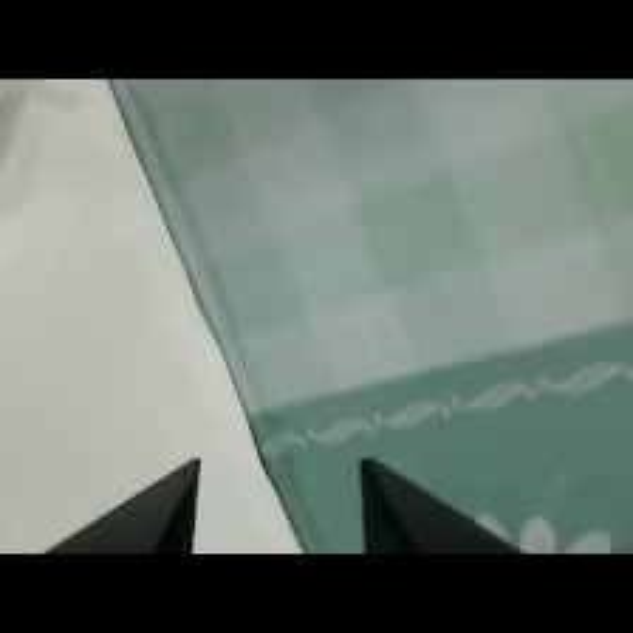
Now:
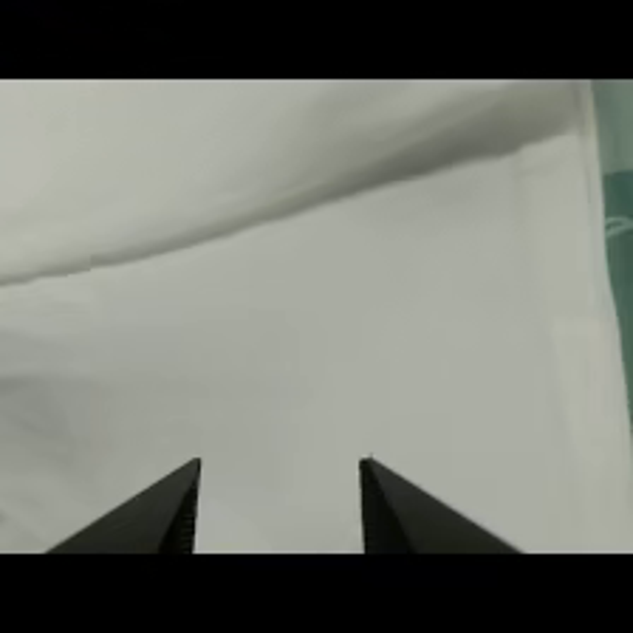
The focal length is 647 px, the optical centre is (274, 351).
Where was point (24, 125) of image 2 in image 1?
out of view
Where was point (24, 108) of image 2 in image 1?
out of view
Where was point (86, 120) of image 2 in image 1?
out of view
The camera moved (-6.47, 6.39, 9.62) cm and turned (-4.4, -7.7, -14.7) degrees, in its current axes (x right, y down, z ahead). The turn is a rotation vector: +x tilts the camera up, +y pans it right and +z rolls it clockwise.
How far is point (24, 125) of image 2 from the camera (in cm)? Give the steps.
Match in image 1: out of view, so can't triangulate
Depth ≈ 41.0 cm
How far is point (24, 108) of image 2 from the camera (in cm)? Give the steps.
Match in image 1: out of view, so can't triangulate
Depth ≈ 40.4 cm
